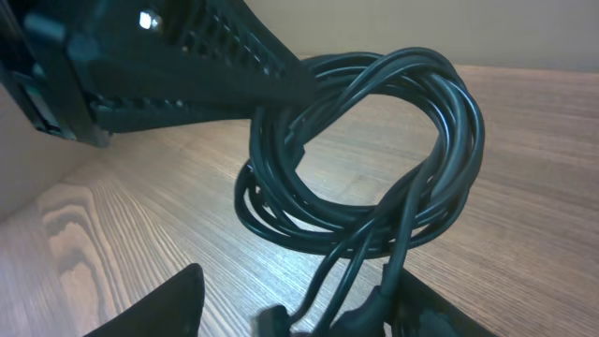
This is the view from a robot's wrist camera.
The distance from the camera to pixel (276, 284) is 12.8 inches.
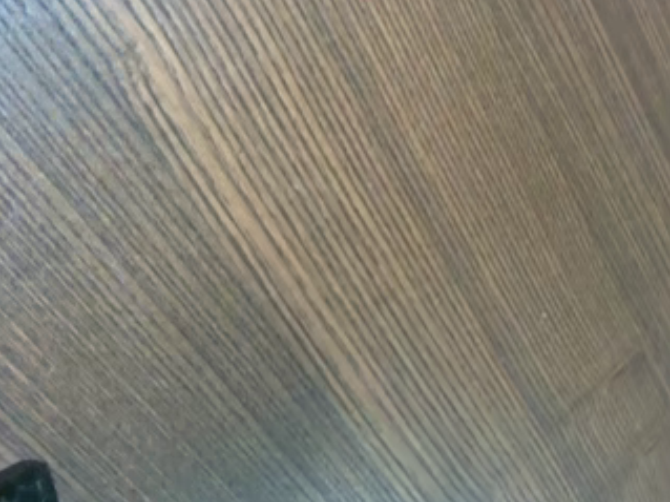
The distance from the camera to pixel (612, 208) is 8.8 inches.
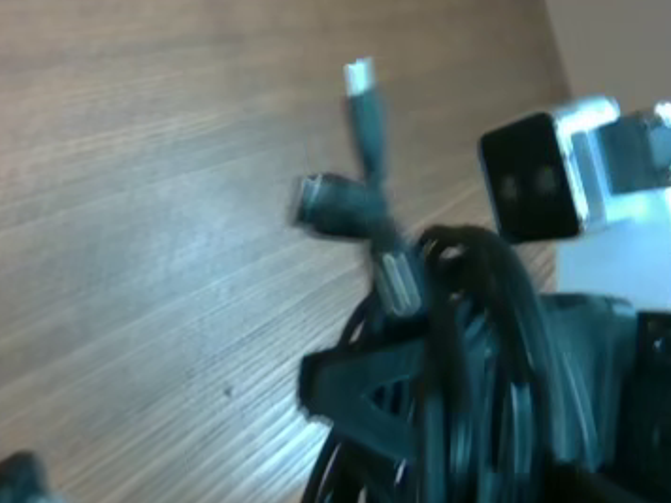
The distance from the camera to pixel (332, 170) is 17.6 inches.
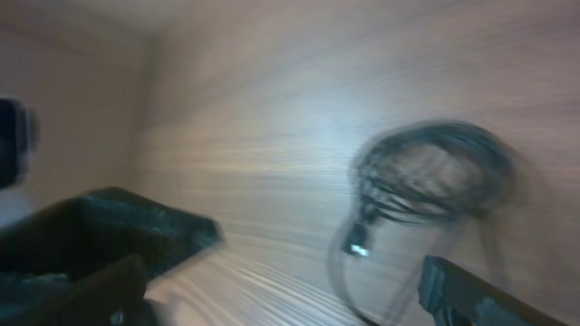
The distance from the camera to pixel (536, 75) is 8.3 inches.
